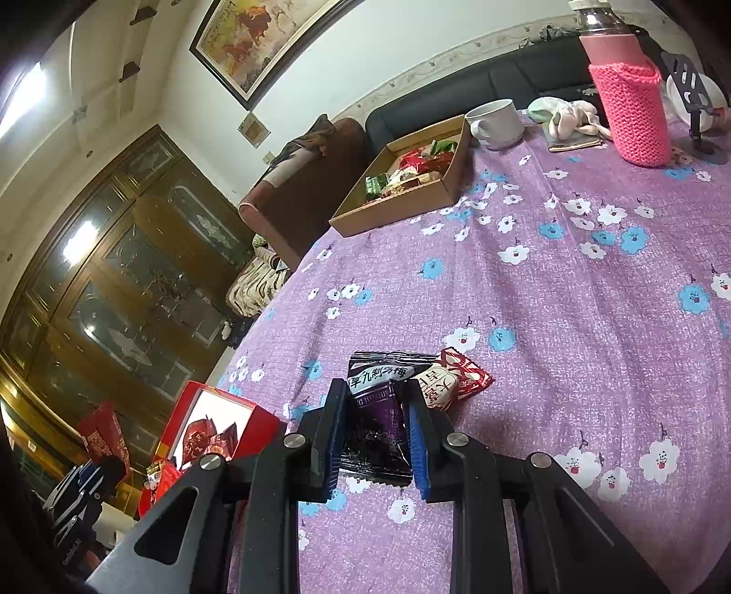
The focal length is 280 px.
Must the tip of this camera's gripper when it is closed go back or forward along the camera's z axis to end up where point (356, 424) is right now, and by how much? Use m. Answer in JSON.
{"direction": "back", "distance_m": 0.023}

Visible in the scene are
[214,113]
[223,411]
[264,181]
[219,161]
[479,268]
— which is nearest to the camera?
[479,268]

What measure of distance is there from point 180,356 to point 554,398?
325.9cm

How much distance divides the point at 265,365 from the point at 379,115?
1578 mm

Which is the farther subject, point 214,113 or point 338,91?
point 214,113

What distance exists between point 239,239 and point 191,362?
154.3 centimetres

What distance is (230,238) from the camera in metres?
2.94

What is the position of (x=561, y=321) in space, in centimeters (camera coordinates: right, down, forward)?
(11.9, 0.4, 14.9)

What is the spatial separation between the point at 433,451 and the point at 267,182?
1.42 m

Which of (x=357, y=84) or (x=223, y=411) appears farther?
(x=357, y=84)

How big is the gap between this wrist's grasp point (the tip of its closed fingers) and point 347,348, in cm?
13.5

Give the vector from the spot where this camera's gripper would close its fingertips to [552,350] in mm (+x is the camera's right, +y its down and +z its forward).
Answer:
(107, -15, 15)

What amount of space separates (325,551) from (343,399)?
13.3cm

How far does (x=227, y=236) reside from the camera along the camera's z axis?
2913 mm

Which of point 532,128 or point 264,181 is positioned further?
point 264,181

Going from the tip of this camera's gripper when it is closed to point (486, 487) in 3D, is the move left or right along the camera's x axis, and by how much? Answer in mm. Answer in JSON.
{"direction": "right", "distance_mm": 27}

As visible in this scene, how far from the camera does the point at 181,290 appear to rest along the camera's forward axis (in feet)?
8.33

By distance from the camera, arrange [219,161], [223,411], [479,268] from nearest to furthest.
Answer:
[479,268] → [223,411] → [219,161]

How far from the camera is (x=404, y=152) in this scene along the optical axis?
556 mm

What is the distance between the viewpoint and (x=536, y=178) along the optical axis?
244 mm

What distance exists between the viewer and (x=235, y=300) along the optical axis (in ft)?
7.89

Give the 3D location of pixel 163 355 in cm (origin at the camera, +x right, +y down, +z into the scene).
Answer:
(-223.8, 43.1, 237.0)

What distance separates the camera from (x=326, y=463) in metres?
0.07

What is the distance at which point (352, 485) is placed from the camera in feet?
0.55

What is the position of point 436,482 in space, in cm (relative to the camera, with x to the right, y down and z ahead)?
(1.7, 4.5, 6.4)

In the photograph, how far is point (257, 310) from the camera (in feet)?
7.56

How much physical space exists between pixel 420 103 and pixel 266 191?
90.2 centimetres
